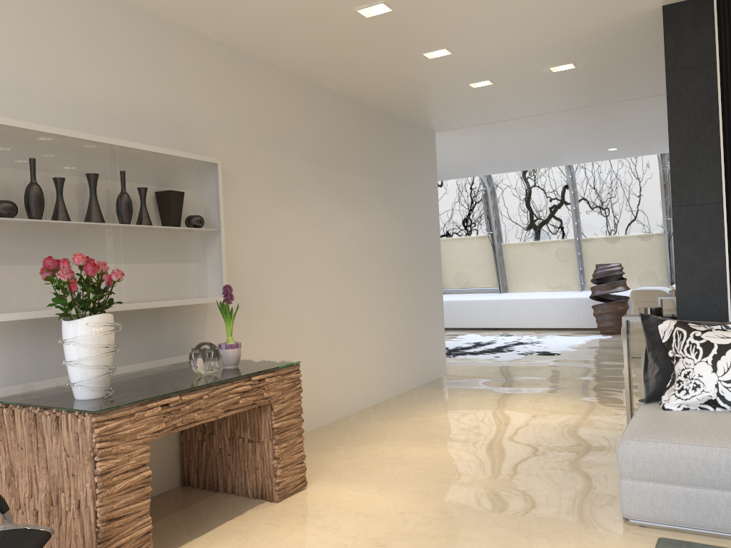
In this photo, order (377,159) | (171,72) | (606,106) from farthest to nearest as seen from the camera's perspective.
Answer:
(606,106)
(377,159)
(171,72)

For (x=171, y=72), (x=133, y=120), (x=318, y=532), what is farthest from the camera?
(x=171, y=72)

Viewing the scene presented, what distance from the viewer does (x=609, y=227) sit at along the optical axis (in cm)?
1170

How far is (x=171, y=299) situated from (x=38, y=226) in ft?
2.91

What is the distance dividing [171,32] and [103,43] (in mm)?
561

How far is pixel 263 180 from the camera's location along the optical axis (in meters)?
4.72

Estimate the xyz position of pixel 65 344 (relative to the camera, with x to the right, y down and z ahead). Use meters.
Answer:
(-1.32, 0.31, 2.78)

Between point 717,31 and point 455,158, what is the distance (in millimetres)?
5538

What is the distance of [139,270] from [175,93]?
1.24 m

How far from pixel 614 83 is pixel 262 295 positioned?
3.82 meters

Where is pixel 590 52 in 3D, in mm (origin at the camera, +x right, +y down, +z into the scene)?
(1764, -1736, 4959)

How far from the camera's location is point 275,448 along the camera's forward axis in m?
3.51

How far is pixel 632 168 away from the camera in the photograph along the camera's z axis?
36.6ft

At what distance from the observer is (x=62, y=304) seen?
2829 millimetres

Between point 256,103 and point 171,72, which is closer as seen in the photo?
point 171,72

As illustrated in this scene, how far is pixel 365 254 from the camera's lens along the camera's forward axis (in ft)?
19.7

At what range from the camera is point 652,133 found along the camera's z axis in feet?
27.1

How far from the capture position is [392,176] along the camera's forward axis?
6.56 m

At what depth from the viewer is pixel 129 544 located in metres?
2.65

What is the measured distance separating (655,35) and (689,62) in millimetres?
729

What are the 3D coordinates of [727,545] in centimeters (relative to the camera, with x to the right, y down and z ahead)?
(157, 118, 274)

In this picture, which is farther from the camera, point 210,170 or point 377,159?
point 377,159

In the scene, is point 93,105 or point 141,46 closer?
point 93,105
